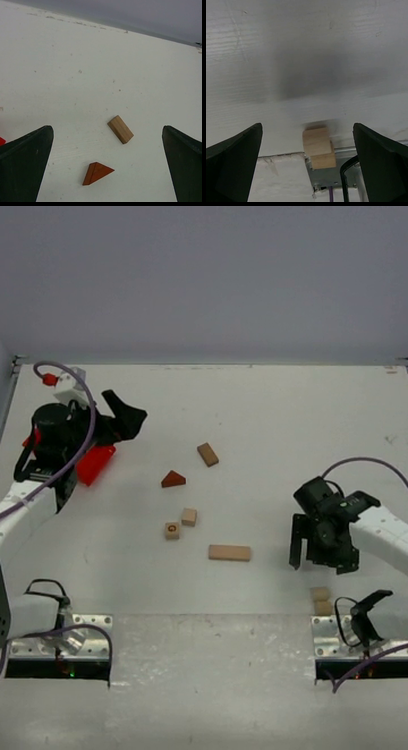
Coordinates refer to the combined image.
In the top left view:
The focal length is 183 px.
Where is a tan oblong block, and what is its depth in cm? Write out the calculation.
Location: (120, 129)
Endpoints: (112, 118), (129, 140)
Apparent size = sqrt((129 - 112)^2 + (140 - 118)^2) = 28 px
Actual size ≈ 6.1 cm
Distance = focal length * actual size / apparent size = 183 * 6.1 / 28 = 39.9 cm
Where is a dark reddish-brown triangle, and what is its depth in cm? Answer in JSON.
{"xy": [98, 173], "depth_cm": 32.6}
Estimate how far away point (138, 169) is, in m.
0.41
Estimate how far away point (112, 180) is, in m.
0.37
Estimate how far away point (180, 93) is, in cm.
60.3
